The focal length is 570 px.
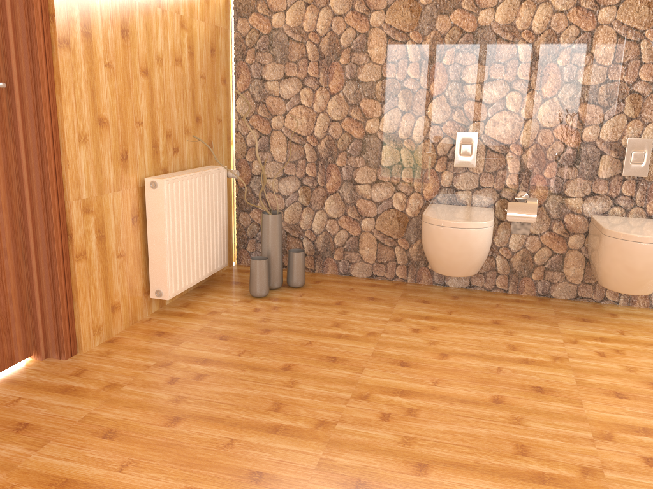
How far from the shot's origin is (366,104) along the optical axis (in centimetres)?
332

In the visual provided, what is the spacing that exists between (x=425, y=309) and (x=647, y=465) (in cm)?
142

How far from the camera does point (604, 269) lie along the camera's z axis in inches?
111

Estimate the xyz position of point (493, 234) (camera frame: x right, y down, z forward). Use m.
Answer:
(0.97, -0.06, 3.28)

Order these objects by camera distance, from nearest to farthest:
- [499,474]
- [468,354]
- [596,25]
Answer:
[499,474], [468,354], [596,25]

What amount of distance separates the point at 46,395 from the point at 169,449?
614mm

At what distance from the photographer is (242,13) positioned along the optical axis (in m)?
3.40

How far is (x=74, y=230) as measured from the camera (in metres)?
2.28

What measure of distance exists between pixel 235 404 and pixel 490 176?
1977 millimetres

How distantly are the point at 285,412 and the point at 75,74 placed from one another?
153 centimetres

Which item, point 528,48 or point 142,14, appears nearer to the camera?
point 142,14

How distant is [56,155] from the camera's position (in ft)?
7.17

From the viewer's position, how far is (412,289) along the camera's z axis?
11.1 feet

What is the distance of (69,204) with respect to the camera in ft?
7.38

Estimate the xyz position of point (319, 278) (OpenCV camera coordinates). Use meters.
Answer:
(-0.04, 0.21, 3.55)

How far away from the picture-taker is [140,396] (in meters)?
2.07

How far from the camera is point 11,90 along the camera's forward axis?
2.08m

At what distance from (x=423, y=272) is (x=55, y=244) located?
2.07 metres

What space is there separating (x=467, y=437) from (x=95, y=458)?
3.85ft

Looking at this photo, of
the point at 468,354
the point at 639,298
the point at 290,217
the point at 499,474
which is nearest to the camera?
the point at 499,474

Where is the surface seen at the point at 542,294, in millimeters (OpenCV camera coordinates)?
(1255, 290, 3279)

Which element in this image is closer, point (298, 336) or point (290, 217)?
point (298, 336)
